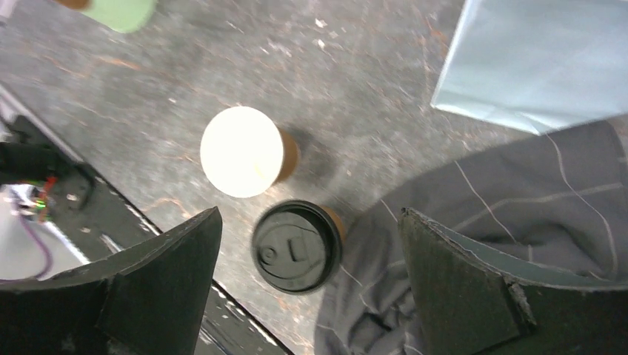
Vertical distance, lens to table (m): 0.38
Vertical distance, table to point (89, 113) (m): 0.00
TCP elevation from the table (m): 0.23
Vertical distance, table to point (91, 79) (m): 0.00
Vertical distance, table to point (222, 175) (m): 0.09
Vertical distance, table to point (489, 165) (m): 0.02
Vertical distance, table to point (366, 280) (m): 0.02
